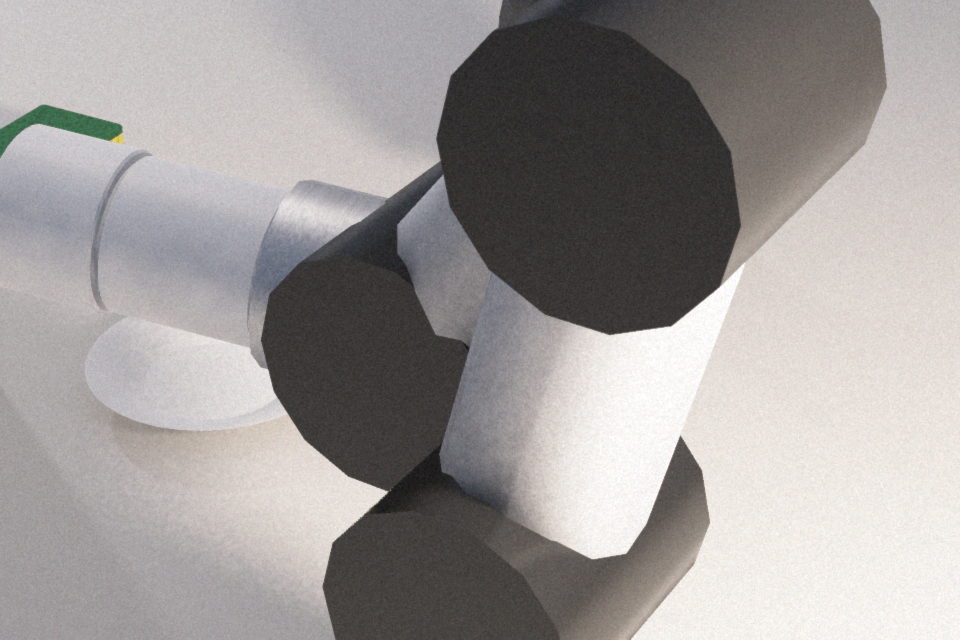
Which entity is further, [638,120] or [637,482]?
[637,482]

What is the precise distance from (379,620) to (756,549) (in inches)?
13.02

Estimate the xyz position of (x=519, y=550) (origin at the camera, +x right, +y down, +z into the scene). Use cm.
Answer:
(1.4, 7.9, 73.0)

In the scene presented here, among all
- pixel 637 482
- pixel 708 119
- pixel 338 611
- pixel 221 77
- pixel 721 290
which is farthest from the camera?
pixel 221 77

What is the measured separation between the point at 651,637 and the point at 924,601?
13.6 centimetres

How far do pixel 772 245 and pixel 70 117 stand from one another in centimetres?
46.4

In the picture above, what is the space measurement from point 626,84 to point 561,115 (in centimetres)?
2.6

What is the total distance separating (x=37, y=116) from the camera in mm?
1391

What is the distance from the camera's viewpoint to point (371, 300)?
2.606 feet

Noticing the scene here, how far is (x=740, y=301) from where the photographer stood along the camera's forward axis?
126.1cm

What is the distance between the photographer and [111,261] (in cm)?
85.2

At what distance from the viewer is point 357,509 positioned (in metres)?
1.08

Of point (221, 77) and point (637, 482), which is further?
point (221, 77)

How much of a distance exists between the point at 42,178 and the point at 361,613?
0.23 m

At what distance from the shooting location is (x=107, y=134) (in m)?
1.37

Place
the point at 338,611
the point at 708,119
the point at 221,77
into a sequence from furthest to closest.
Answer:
the point at 221,77, the point at 338,611, the point at 708,119

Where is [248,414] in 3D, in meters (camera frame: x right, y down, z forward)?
(-0.125, 0.051, 1.142)

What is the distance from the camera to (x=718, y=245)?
2.032ft

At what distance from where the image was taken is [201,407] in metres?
1.15

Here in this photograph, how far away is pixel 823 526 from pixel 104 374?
15.63 inches

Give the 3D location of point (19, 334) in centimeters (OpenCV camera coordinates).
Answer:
(-26.6, 0.8, 122.5)

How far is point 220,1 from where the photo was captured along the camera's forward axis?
1.65 m

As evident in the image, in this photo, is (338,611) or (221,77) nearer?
(338,611)
